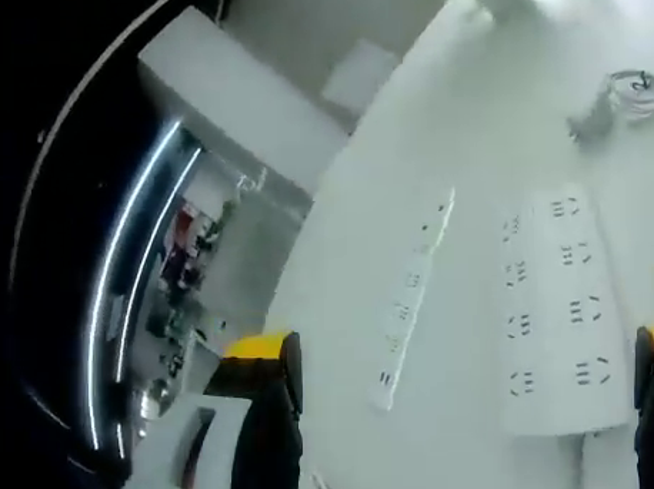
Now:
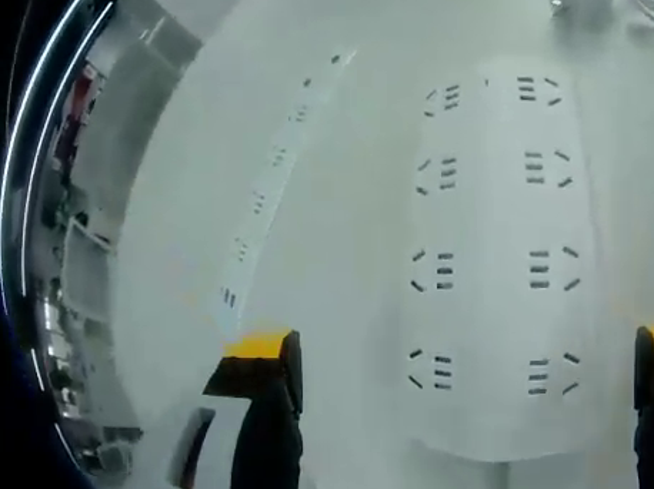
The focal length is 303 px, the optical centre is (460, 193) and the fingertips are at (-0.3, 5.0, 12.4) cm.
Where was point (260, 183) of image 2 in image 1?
[401, 298]
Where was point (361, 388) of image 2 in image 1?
[480, 417]
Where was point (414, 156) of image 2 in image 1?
[502, 266]
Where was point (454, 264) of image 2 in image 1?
[529, 320]
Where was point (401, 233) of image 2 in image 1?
[501, 312]
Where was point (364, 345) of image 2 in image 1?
[483, 387]
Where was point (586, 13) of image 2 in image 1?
[594, 127]
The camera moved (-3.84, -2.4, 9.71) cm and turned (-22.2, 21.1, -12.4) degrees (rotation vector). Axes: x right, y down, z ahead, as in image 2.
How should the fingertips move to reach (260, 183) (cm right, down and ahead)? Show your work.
Same point in image 1: (401, 298)
Lens distortion: too large to triangulate
Estimated depth: about 19.4 cm
Right of the camera: about -15.2 cm
Down from the camera: about -0.8 cm
From the fingertips = (right, down, depth) - fingertips = (-15.2, -0.8, 19.4) - (-0.3, 5.0, 12.4) = (-14.9, -5.8, 7.0) cm
Would the fingertips close on that exact spot? no
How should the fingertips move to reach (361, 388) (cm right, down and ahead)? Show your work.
Same point in image 1: (480, 417)
Lens distortion: too large to triangulate
Estimated depth: about 13.6 cm
Right of the camera: about -5.4 cm
Down from the camera: about 10.8 cm
From the fingertips = (right, down, depth) - fingertips = (-5.4, 10.8, 13.6) - (-0.3, 5.0, 12.4) = (-5.1, 5.8, 1.2) cm
Would the fingertips close on that exact spot? no
